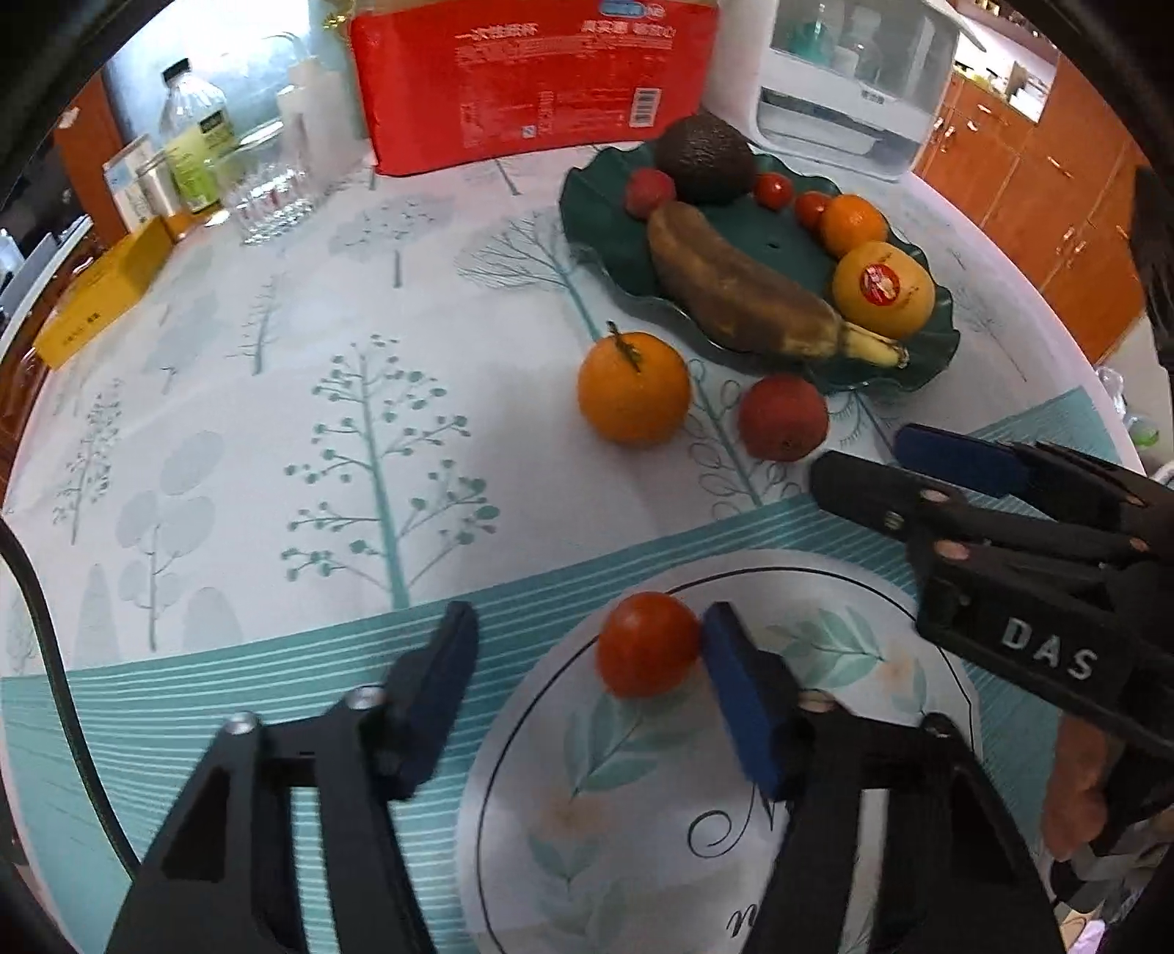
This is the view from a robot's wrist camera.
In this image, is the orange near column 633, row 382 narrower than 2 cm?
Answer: no
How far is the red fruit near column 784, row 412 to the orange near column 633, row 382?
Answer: 5.4 cm
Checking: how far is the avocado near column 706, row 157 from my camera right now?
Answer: 20.3 cm
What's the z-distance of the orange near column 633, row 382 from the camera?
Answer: 13.8 cm
